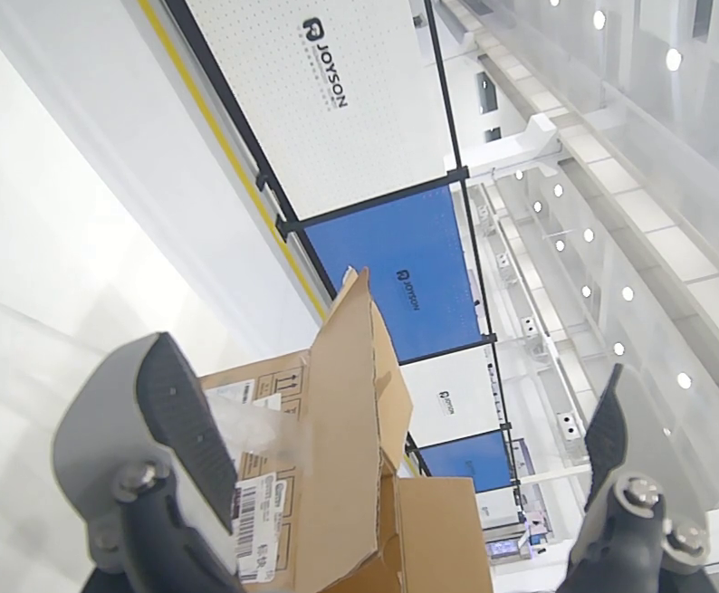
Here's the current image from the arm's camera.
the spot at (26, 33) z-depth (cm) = 128
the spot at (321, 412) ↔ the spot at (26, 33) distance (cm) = 153
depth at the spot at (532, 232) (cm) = 749
